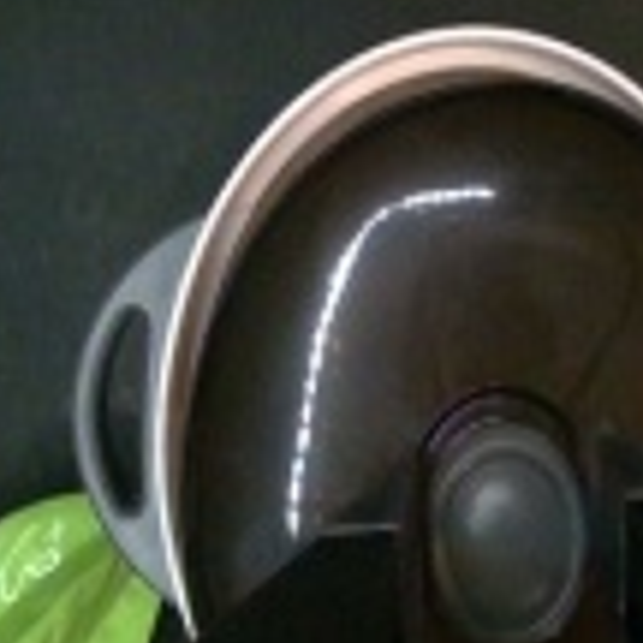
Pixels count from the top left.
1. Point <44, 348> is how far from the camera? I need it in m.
0.248
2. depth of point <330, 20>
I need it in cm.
23.2
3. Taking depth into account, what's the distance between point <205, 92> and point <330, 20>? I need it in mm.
33
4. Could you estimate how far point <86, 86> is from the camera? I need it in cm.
24.1
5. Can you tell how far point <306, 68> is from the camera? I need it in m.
0.234
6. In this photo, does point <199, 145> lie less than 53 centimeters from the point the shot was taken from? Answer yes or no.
yes
